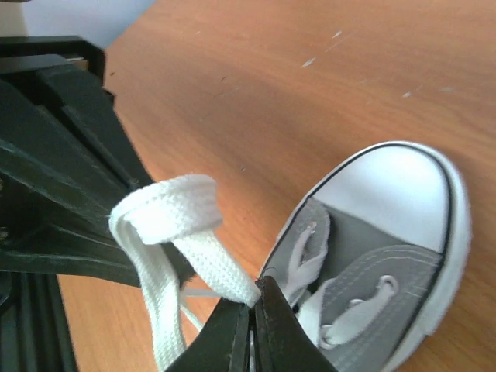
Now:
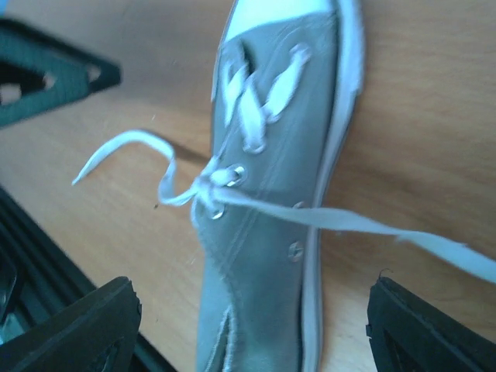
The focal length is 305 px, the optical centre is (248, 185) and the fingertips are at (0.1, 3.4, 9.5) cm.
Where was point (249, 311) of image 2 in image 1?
out of view
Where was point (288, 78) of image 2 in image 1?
[363, 316]
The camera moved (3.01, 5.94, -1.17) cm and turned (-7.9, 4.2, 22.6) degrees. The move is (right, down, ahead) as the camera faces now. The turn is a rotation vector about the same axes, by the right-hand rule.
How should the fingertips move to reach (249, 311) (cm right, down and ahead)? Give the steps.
Same point in image 1: out of view, so can't triangulate
Depth by eye ≈ 13.5 cm
Right of the camera = (x - centre x) · depth / focal length = (249 - 248) · 13.5 / 305 = 0.0 cm
Down from the camera = (y - centre y) · depth / focal length = (311 - 185) · 13.5 / 305 = 5.6 cm
From the fingertips = (right, down, depth) - fingertips = (0.0, 5.6, 13.5) - (0.1, 3.4, 9.5) = (-0.1, 2.2, 4.0) cm
Between the fingers? no
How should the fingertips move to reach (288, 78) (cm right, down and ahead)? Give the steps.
Same point in image 1: (363, 316)
Lens distortion: small
Corrected for the turn = (363, 316) rotated by (7.9, -4.2, -22.6) degrees = (365, 221)
Shift in y = 221 - 78 = 143 px
Pixels from centre = 221 - 185 = 36 px
Depth = (focal length · move down - pixels from centre · move ahead) / shift = (305 · 5.94 - 36 · (-1.17)) / 143 = (1811.7 - (-42.12)) / 143 = 1853.82 / 143 = 13.0 cm
Right of the camera = (x - centre x) · depth / focal length = (288 - 248) · 13.0 / 305 = 1.7 cm
Down from the camera = (y - centre y) · depth / focal length = (78 - 185) · 13.0 / 305 = -4.6 cm
From the fingertips = (right, down, depth) - fingertips = (1.7, -4.6, 13.0) - (0.1, 3.4, 9.5) = (1.6, -8.0, 3.5) cm
Between the fingers? no
